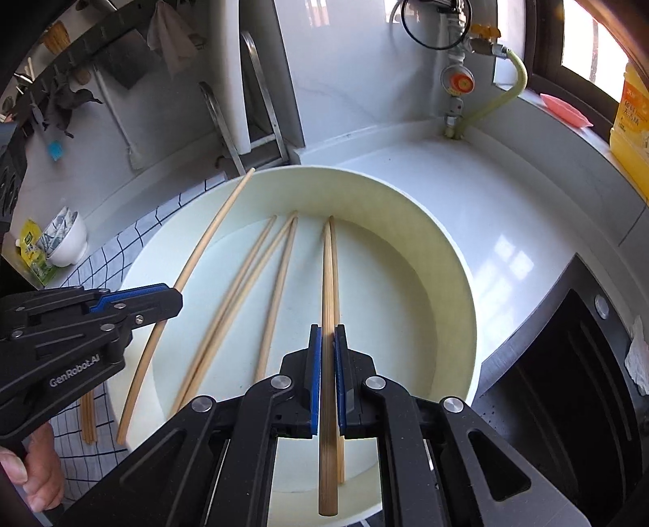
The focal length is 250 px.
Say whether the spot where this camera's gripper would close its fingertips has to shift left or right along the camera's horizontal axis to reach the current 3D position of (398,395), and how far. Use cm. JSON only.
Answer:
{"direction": "right", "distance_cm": 2.2}

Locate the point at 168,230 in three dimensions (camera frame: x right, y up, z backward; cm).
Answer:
(-15.9, 4.6, -21.2)

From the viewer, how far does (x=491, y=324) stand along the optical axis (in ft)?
0.644

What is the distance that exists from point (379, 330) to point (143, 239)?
0.376 meters

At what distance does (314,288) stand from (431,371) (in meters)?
0.117

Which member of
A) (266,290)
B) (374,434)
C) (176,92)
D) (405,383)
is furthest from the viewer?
(176,92)

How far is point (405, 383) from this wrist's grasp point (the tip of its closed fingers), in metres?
0.077

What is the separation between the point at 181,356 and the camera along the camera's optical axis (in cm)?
19.1

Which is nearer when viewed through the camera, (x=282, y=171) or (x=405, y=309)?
(x=405, y=309)

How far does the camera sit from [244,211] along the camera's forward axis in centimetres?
25.5

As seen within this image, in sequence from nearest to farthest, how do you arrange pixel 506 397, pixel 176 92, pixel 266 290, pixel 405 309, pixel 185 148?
1. pixel 405 309
2. pixel 266 290
3. pixel 506 397
4. pixel 176 92
5. pixel 185 148

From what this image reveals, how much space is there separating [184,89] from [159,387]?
51.9 cm

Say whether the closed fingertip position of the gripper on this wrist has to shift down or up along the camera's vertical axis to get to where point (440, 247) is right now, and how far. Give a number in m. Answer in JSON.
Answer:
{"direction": "up", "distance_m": 0.057}

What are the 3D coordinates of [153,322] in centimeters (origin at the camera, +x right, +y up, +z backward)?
(-10.0, -2.7, -11.8)

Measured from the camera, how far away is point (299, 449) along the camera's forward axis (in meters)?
0.144

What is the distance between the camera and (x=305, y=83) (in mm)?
244

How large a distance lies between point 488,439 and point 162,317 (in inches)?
6.50

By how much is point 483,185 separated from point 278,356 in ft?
1.158

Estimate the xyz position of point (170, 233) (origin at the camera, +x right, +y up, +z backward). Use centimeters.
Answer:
(-15.8, 4.3, -21.6)

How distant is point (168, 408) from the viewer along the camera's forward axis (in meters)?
0.165

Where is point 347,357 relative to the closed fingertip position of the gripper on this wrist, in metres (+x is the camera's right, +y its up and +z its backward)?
(0.007, 0.005, 0.035)

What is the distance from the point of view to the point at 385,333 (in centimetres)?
18.5

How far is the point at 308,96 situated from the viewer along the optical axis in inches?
10.27

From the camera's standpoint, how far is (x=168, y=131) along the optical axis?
1.257ft

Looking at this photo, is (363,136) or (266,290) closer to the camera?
(266,290)

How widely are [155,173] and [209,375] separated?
491 millimetres

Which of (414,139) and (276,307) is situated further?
(414,139)
